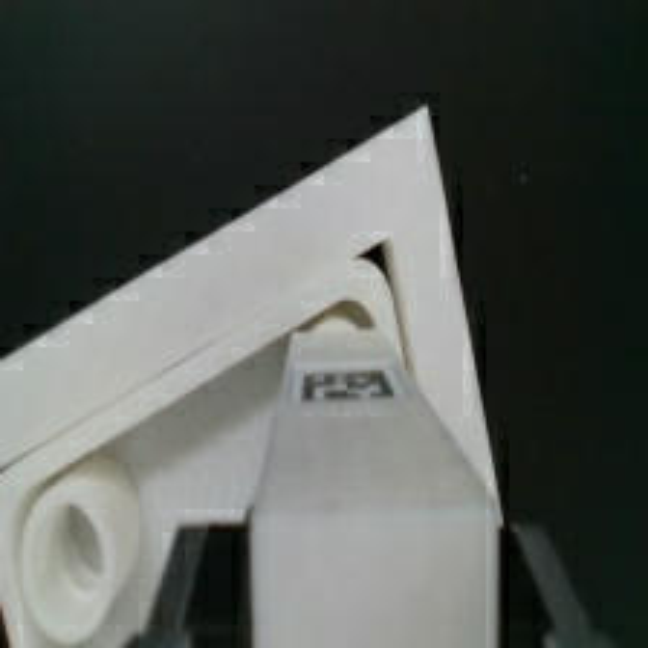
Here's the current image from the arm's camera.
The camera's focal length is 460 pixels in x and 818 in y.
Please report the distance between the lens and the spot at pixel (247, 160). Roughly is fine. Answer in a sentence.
The camera's distance to the spot at pixel (247, 160) comes out to 19 centimeters.
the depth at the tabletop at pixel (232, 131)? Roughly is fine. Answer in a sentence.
The tabletop at pixel (232, 131) appears at a camera distance of 19 centimeters.
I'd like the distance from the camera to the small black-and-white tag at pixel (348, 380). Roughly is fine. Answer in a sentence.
In camera coordinates, the small black-and-white tag at pixel (348, 380) has a depth of 9 centimeters.
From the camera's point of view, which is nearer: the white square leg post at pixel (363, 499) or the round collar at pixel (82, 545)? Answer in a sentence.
Looking at the white square leg post at pixel (363, 499) and the round collar at pixel (82, 545), the camera sits closer to the white square leg post.
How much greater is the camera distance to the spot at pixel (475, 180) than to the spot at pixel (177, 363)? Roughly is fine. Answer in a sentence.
Behind the spot at pixel (177, 363), at a greater camera distance, sits the spot at pixel (475, 180), by 3 centimeters.
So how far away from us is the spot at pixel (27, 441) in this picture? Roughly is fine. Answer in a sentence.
The camera sees the spot at pixel (27, 441) at a depth of 16 centimeters.
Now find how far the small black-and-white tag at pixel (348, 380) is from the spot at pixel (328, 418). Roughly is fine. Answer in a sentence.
Going straight from the spot at pixel (328, 418) to the small black-and-white tag at pixel (348, 380) covers 2 centimeters.
